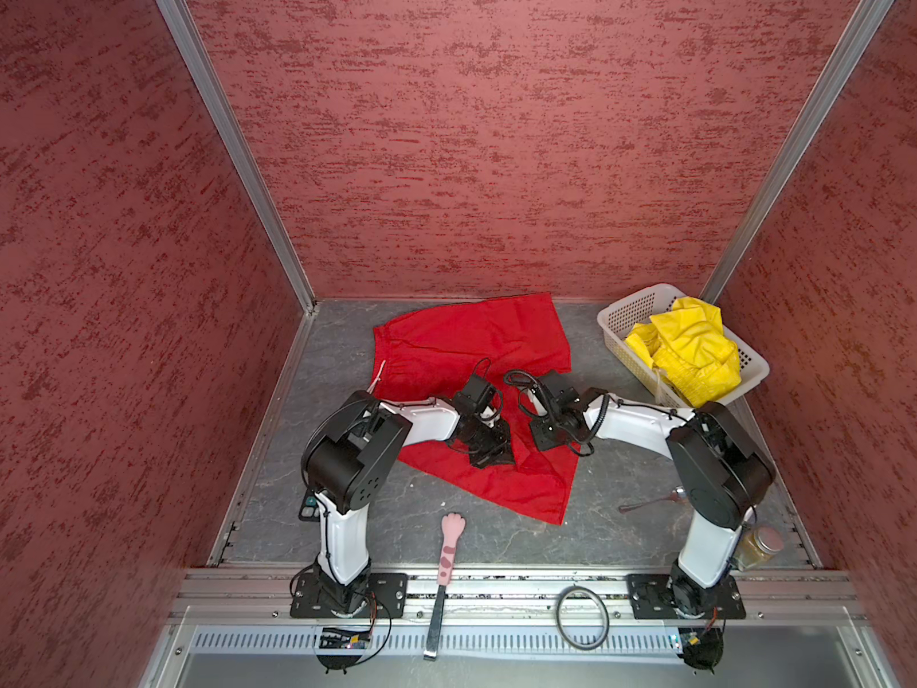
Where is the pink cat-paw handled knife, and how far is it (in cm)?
(453, 525), 81.3 cm
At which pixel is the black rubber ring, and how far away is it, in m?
(604, 612), 0.728 m
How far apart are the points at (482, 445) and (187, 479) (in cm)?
55.3
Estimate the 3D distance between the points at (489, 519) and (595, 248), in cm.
73.3
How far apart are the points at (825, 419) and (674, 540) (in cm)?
38.8
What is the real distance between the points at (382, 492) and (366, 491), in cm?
39.3
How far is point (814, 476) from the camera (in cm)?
86.2
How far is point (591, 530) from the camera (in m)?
0.833
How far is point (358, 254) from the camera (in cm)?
113.7
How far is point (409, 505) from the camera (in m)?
0.862
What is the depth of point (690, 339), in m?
0.988
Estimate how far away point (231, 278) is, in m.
0.912
